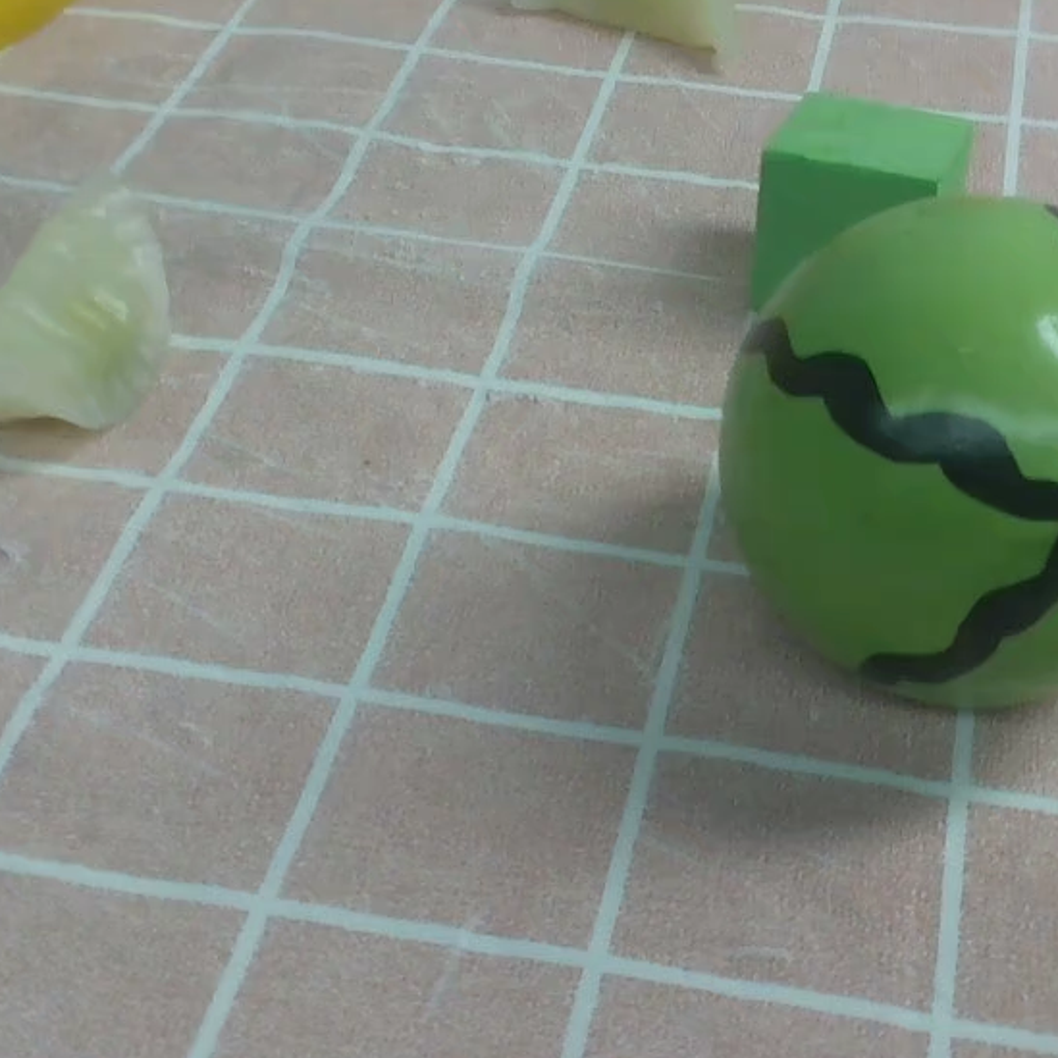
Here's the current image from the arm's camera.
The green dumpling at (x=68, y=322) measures 3.3 cm across.
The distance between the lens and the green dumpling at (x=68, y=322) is 32.1 cm.
